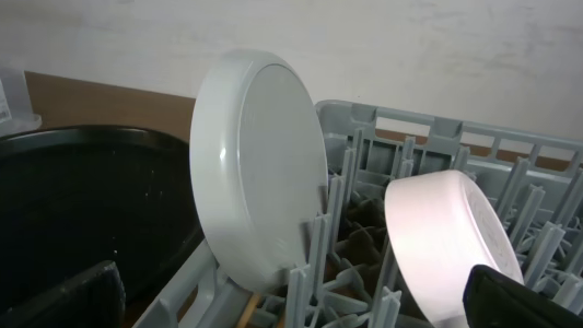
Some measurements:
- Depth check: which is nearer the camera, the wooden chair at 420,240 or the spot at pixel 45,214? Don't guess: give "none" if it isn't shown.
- none
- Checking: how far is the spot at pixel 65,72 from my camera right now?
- 75.3cm
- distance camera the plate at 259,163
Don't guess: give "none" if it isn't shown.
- 22.4cm
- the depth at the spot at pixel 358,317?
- 26.1cm
